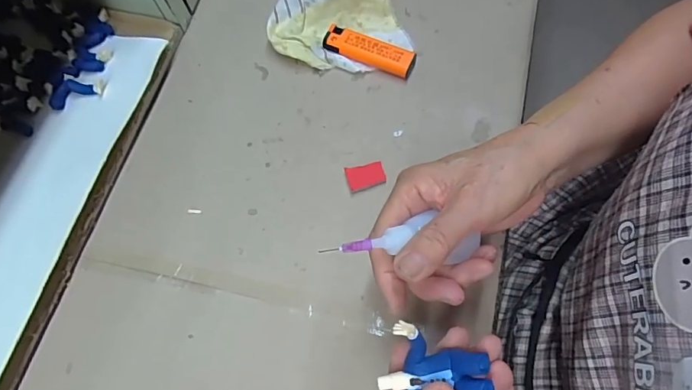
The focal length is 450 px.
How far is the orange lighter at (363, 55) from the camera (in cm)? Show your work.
Endpoints: (324, 37), (412, 67)
Real span: about 8.2 cm
Span in the image = sqrt((412 - 324)^2 + (67 - 37)^2) = 93 px
Distance = focal length * real span / span in the image = 450 * 8.2 / 93 = 39.7 cm
